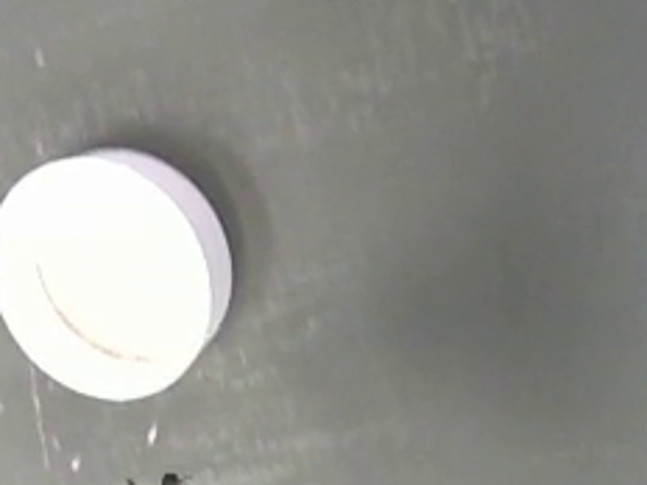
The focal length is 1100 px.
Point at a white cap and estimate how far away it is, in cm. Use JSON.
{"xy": [110, 249], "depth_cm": 17.6}
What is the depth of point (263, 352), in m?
0.181
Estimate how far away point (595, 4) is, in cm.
14.1
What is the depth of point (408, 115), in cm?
15.7
